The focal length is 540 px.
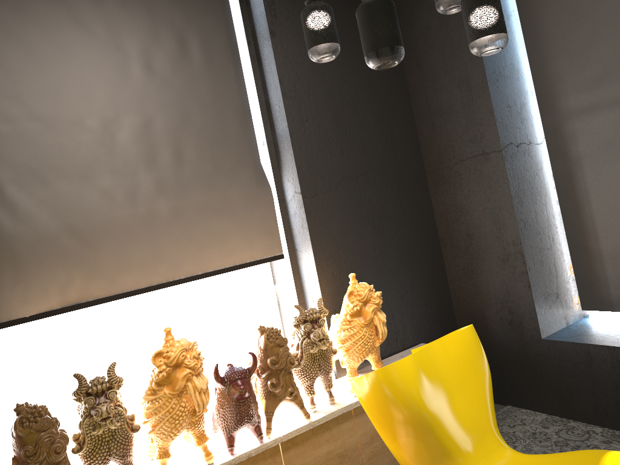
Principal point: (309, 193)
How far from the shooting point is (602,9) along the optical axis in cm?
318

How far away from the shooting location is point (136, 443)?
2782 millimetres

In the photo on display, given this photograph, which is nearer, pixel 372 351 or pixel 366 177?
pixel 372 351

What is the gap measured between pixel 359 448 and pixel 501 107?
223 cm

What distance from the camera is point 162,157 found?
10.3ft

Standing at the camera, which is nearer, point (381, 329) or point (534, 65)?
point (381, 329)

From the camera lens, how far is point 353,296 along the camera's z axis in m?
2.92

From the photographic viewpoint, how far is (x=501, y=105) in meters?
3.45

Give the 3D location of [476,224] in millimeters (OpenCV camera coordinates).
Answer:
(1132, 213, 3647)

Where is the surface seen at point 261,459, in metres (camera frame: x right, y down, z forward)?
(-0.23, 1.27, 2.55)

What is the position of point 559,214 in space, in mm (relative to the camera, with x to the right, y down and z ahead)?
(1688, 138, 3628)

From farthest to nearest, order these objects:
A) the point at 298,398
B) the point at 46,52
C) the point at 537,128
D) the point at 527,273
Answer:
the point at 537,128 → the point at 527,273 → the point at 46,52 → the point at 298,398

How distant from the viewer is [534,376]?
3.44 meters

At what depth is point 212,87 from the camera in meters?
3.36

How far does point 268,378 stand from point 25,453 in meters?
1.06

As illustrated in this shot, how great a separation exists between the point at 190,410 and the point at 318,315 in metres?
0.78

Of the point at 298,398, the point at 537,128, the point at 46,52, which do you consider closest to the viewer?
the point at 298,398

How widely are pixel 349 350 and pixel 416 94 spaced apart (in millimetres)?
1963

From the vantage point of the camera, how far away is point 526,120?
3572 mm

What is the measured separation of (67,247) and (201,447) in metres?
1.21

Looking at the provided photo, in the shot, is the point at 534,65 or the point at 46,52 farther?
the point at 534,65

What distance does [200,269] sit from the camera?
3158mm

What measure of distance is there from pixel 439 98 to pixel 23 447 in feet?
10.1
